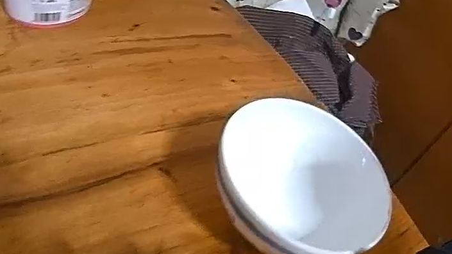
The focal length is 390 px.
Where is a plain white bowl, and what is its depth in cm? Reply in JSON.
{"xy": [302, 176], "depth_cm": 26.4}
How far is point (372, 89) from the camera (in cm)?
73.3
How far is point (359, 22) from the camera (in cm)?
85.2
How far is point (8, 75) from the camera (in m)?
0.279
